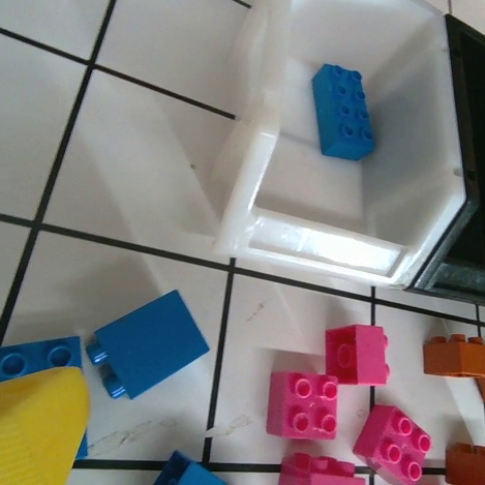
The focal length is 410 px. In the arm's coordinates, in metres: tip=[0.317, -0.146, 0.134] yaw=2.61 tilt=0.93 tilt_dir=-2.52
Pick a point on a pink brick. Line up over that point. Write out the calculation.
Pink brick: pixel (301, 397)
Spot straight below the gripper: (163, 391)
Gap right in the image ~ 0.062 m
Gap up in the image ~ -0.003 m
Image right, in the arm's axes = (cos(yaw), sin(yaw)) = (cos(2.61), sin(2.61)) = (-0.862, 0.507)
Image up, in the arm's axes = (-sin(yaw), cos(yaw)) = (-0.507, -0.862)
Move = gap right * image right + gap up * image up = 0.062 * (-0.862, 0.507) + (-0.003) * (-0.507, -0.862) = (-0.052, 0.034) m
Goal = tip + move = (0.317, -0.146) + (-0.052, 0.034) = (0.265, -0.112) m
Length of the move = sqrt((-0.052)**2 + 0.034**2) = 0.062 m
Lined up to begin with (within 0.02 m)? 0.062 >= 0.02, so no
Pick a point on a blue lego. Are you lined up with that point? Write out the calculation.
Blue lego: pixel (342, 115)
Spot straight below the gripper: (163, 391)
Gap right in the image ~ 0.095 m
Gap up in the image ~ 0.174 m
Image right, in the arm's axes = (cos(yaw), sin(yaw)) = (cos(2.61), sin(2.61)) = (-0.862, 0.507)
Image up, in the arm's axes = (-sin(yaw), cos(yaw)) = (-0.507, -0.862)
Move = gap right * image right + gap up * image up = 0.095 * (-0.862, 0.507) + 0.174 * (-0.507, -0.862) = (-0.170, -0.102) m
Goal = tip + move = (0.317, -0.146) + (-0.170, -0.102) = (0.147, -0.248) m
Length of the move = sqrt((-0.170)**2 + (-0.102)**2) = 0.198 m
Lined up (within 0.02 m)? 0.198 >= 0.02, so no
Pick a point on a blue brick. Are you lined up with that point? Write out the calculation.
Blue brick: pixel (11, 361)
Spot straight below the gripper: (163, 391)
Gap right in the image ~ -0.064 m
Gap up in the image ~ 0.010 m
Image right, in the arm's axes = (cos(yaw), sin(yaw)) = (cos(2.61), sin(2.61)) = (-0.862, 0.507)
Image up, in the arm's axes = (-sin(yaw), cos(yaw)) = (-0.507, -0.862)
Move = gap right * image right + gap up * image up = -0.064 * (-0.862, 0.507) + 0.010 * (-0.507, -0.862) = (0.050, -0.041) m
Goal = tip + move = (0.317, -0.146) + (0.050, -0.041) = (0.367, -0.187) m
Length of the move = sqrt(0.050**2 + (-0.041)**2) = 0.065 m
Lined up (within 0.02 m)? 0.065 >= 0.02, so no
